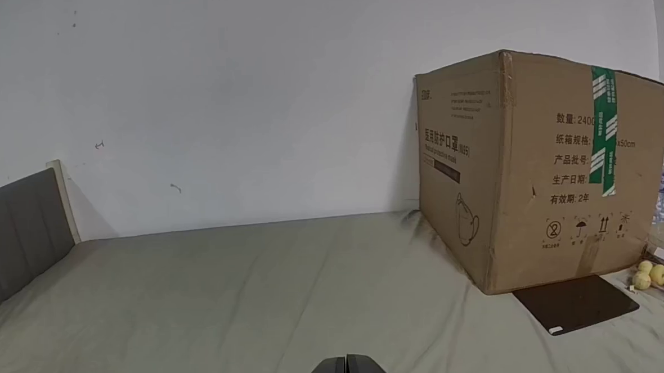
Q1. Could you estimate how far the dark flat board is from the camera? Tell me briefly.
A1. Approximately 55.9 centimetres.

